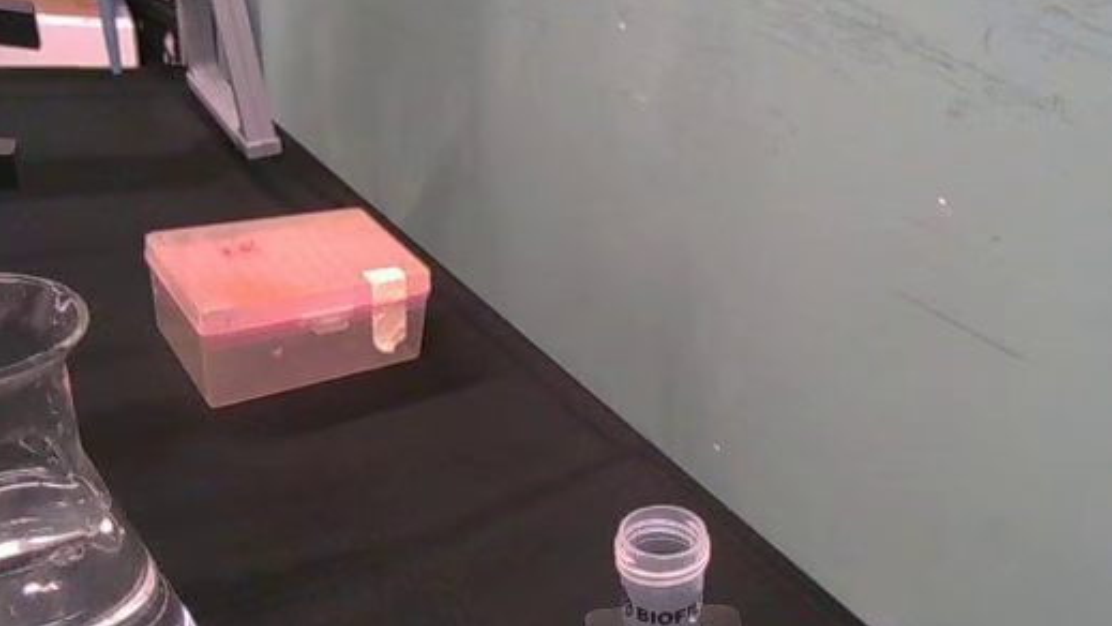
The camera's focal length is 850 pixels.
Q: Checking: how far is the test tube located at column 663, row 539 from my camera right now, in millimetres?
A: Around 149 mm.
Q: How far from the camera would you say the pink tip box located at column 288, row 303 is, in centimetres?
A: Around 39.0 cm.
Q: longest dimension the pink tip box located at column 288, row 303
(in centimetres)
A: Around 13.5 cm.
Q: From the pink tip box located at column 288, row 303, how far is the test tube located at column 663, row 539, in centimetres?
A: Around 29.6 cm.
